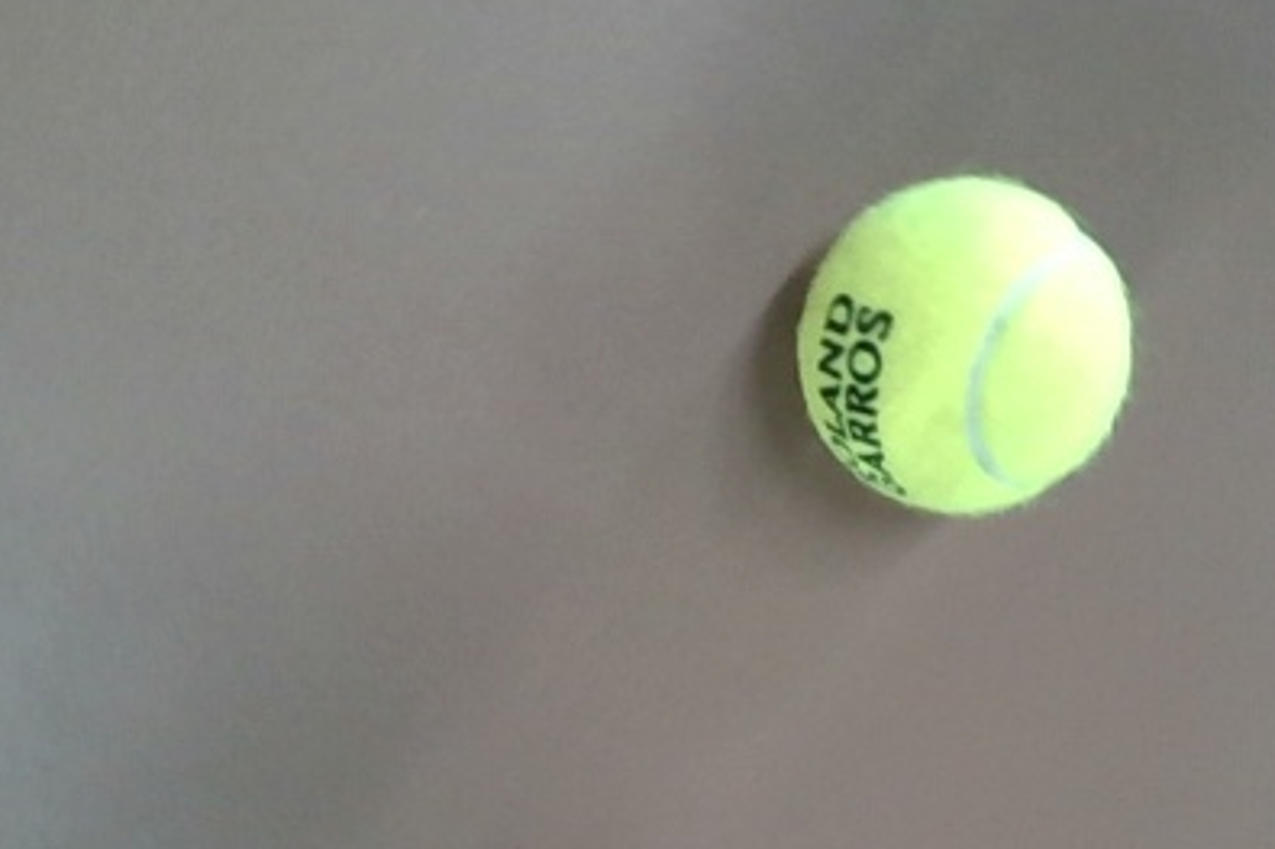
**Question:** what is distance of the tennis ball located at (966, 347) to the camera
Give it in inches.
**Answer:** 9.1 inches

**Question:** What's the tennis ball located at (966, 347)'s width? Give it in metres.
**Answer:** 0.065 metres

